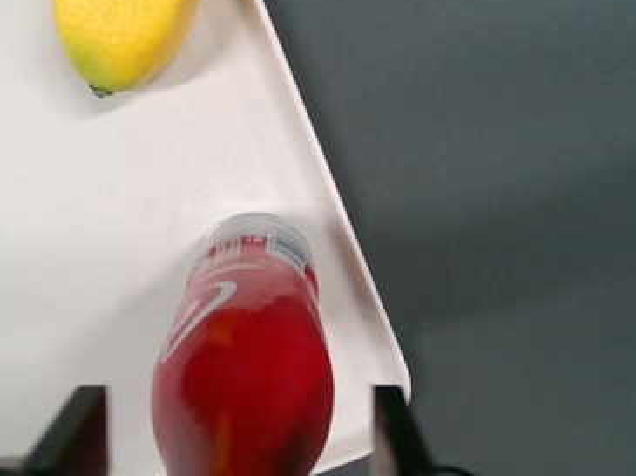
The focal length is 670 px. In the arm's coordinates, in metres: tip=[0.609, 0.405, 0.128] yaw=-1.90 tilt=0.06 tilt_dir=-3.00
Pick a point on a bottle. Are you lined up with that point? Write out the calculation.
Bottle: pixel (243, 384)
Where the gripper would land: (230, 414)
Offset right in the picture ≈ 0.004 m
Offset up in the picture ≈ 0.011 m
Picture right, in the arm's axes = (cos(yaw), sin(yaw)) = (cos(-1.90), sin(-1.90)) = (-0.323, -0.946)
Picture up, in the arm's axes = (-sin(yaw), cos(yaw)) = (0.946, -0.323)
Move = offset right × picture right + offset up × picture up = 0.004 × (-0.323, -0.946) + 0.011 × (0.946, -0.323) = (0.009, -0.007) m
New position = tip + move = (0.609, 0.405) + (0.009, -0.007) = (0.618, 0.398) m
Length of the move = √(0.009² + (-0.007)²) = 0.011 m
Lined up (within 0.02 m)? 0.011 < 0.02, so yes
